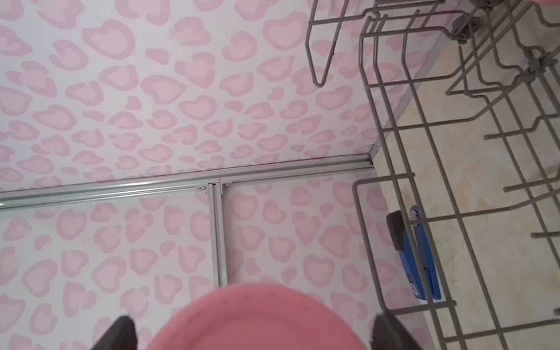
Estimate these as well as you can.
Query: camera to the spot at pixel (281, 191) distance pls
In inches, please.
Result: About 33.6 inches from the camera.
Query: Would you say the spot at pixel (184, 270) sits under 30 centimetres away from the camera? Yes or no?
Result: no
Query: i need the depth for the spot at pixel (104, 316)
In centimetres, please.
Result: That's 69.8 centimetres.
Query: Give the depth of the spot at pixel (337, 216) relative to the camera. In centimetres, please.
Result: Close to 84.5 centimetres.
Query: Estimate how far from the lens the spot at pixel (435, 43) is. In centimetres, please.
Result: Close to 55.7 centimetres.
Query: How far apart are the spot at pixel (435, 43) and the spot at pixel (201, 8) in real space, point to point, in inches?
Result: Approximately 15.0 inches.
